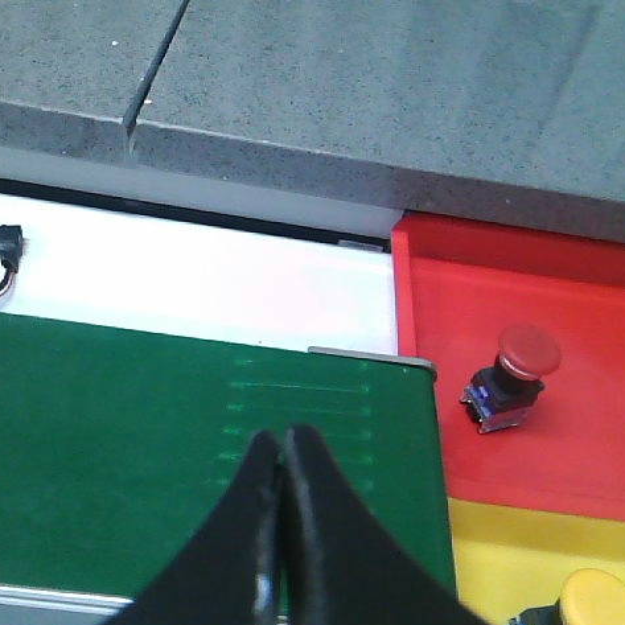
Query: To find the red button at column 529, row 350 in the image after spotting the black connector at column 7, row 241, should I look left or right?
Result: Right.
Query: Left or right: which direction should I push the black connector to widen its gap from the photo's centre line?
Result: Left.
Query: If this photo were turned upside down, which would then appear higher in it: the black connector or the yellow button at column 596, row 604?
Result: The yellow button.
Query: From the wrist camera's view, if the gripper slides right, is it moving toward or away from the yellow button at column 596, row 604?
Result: Toward.
